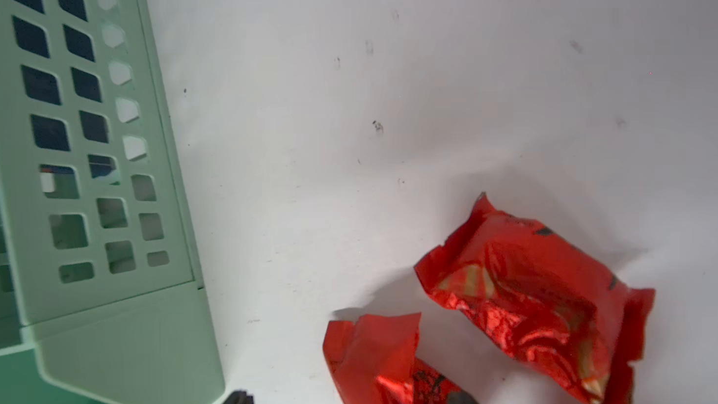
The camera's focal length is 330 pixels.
<question>What's the range from the camera to the smooth plastic storage box in metres?</question>
<answer>about 0.121 metres</answer>
<question>How wide does the hand have to open to take the red sachet at <558, 312> in metres?</question>
<answer>about 0.045 metres</answer>
<question>distance from camera to the red sachet at <558, 312> in metres?</question>
<answer>about 0.113 metres</answer>
